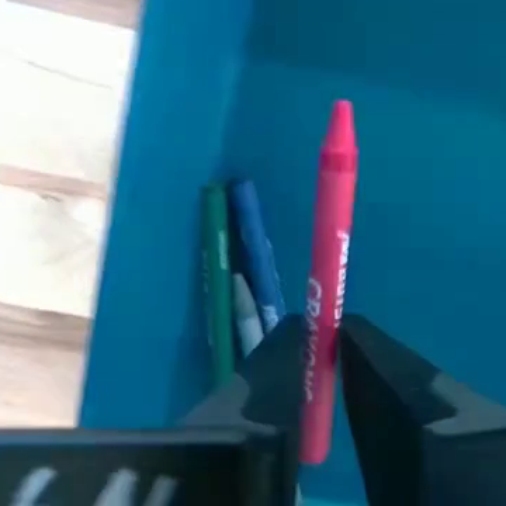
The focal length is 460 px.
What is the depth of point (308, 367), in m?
0.09
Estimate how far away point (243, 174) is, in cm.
13.8
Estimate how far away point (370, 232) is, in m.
0.15
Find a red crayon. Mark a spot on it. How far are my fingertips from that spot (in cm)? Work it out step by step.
Where the fingertips would meet: at (327, 332), depth ≈ 10.9 cm
Red crayon: at (336, 183), depth ≈ 8.4 cm
Ahead = object depth − fingertip depth = 8.4 − 10.9 = -2.5 cm
Right of the fingertips ≈ -0.1 cm
Down from the fingertips ≈ -3.2 cm
Total distance = √(ahead² + right² + down²) = √((-2.5)² + (-0.1)² + (-3.2)²) = 4.1 cm
